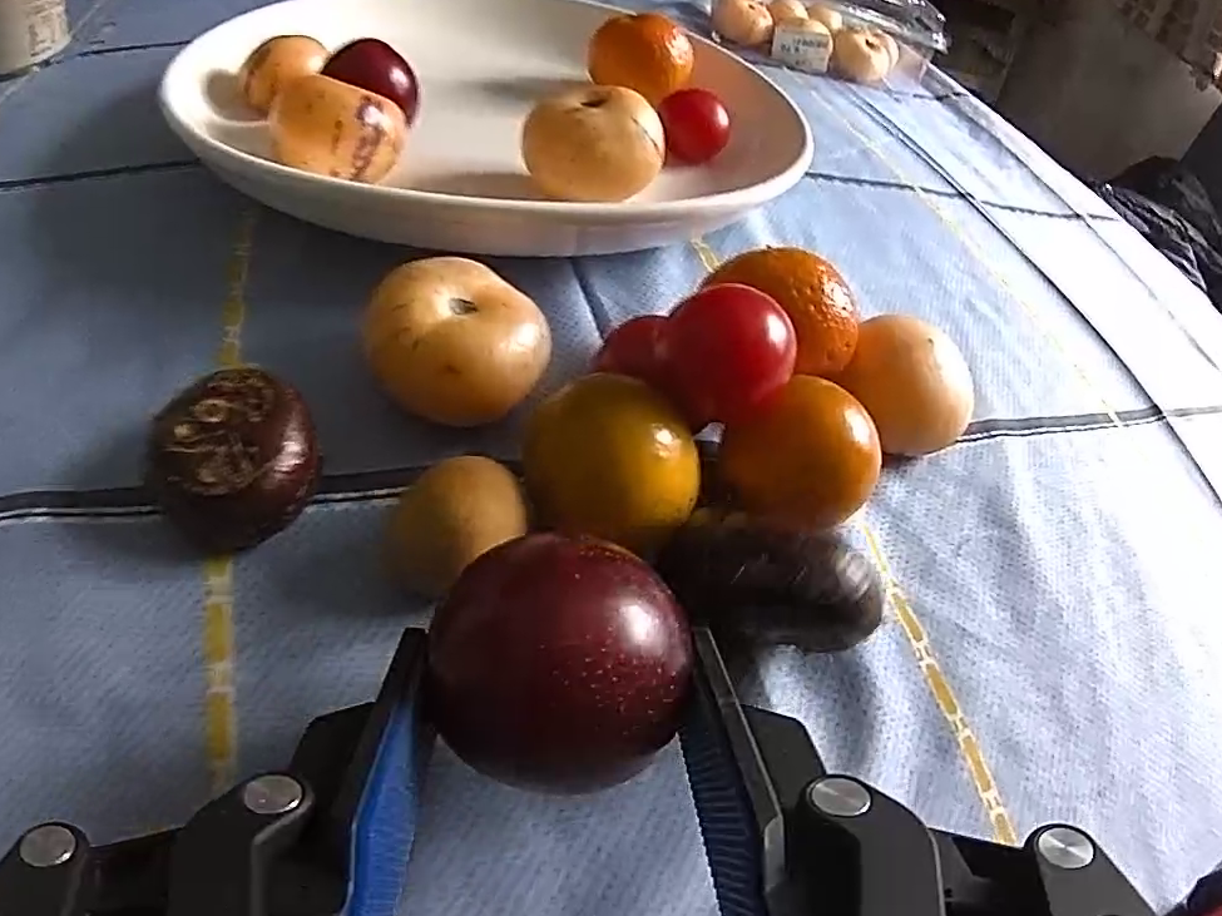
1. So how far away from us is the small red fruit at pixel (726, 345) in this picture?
15.3 cm
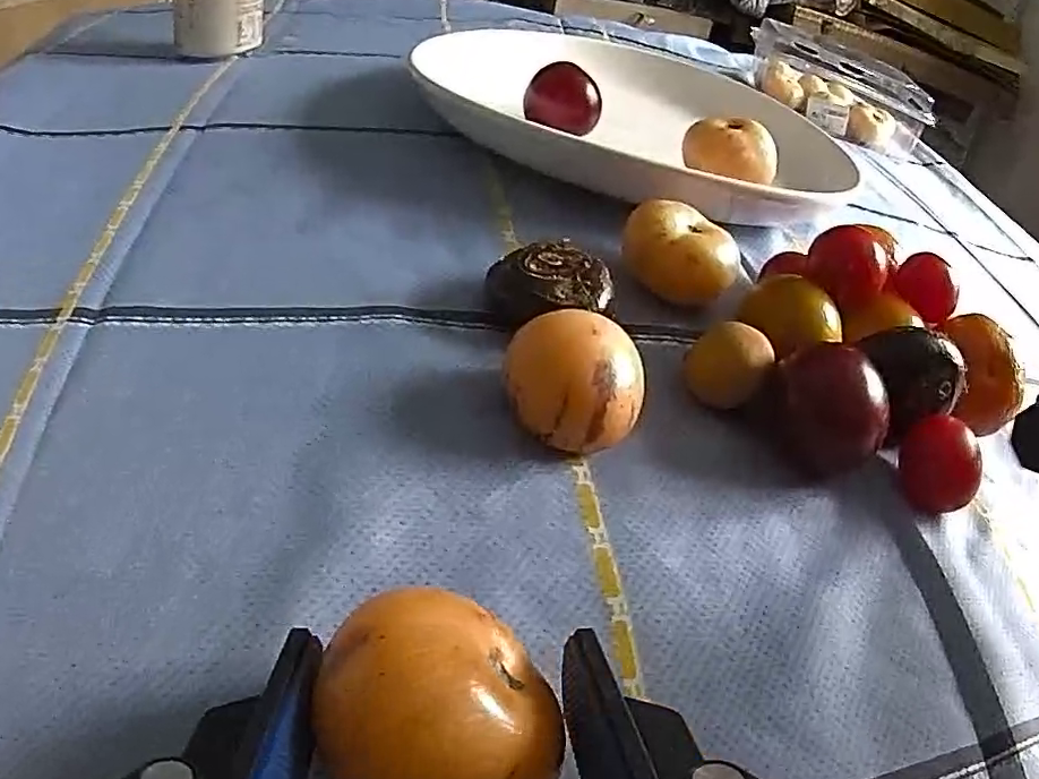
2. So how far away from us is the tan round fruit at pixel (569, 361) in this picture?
17.3 cm
